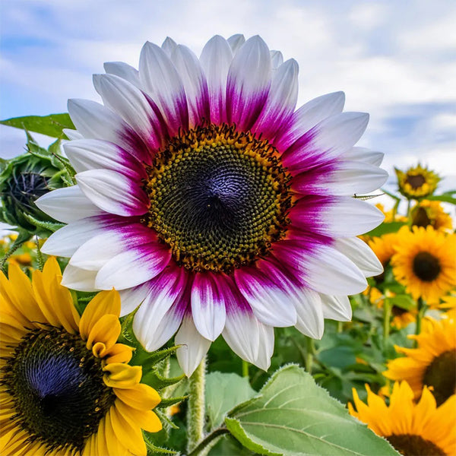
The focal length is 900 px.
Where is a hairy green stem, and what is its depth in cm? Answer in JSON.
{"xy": [196, 407], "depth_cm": 56.0}
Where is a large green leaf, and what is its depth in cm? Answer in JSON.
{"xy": [301, 421], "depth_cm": 55.7}
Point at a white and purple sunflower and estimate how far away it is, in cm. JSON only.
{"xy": [216, 199], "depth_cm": 50.7}
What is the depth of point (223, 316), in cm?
47.4
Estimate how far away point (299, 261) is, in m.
0.499
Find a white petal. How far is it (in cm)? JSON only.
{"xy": [163, 86], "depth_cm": 48.7}
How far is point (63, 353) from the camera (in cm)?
47.0
